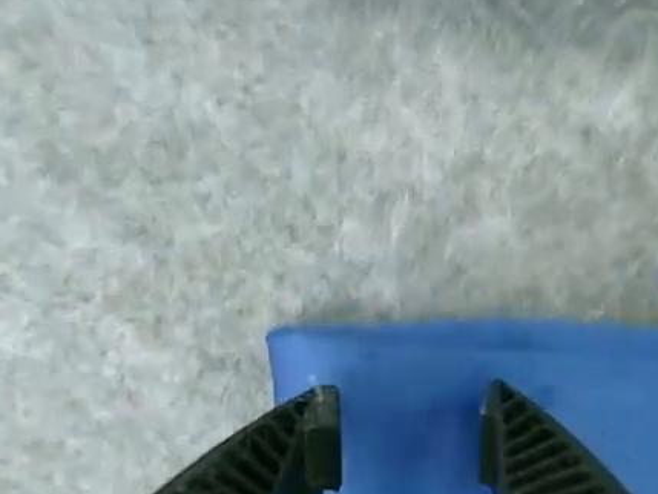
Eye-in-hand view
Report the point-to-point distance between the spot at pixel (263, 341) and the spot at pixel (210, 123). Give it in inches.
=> 1.8 inches
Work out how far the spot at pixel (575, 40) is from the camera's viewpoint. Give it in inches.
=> 5.1 inches
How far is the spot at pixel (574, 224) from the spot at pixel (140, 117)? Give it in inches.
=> 3.5 inches
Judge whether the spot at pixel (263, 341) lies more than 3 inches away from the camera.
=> Yep
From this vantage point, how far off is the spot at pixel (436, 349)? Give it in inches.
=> 5.5 inches
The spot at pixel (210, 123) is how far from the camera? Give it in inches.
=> 5.4 inches
